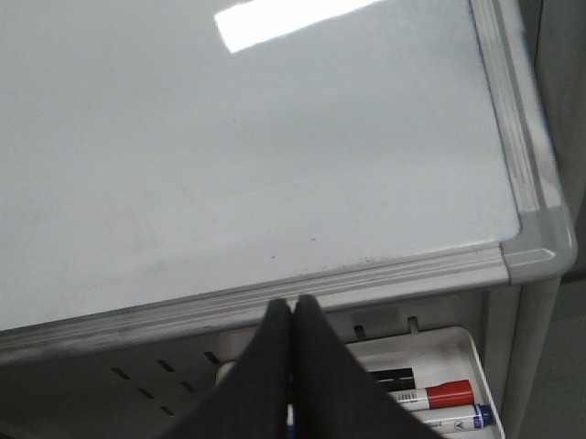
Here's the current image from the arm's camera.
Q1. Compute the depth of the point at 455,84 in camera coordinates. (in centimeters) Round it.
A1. About 21 centimeters.

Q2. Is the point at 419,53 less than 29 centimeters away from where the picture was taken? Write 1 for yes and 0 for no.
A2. 1

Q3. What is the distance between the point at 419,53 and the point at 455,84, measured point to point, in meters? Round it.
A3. About 0.02 meters.

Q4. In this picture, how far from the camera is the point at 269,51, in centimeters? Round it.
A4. About 23 centimeters.

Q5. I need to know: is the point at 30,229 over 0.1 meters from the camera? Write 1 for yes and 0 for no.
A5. 1

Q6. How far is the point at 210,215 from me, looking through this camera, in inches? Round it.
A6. About 9 inches.

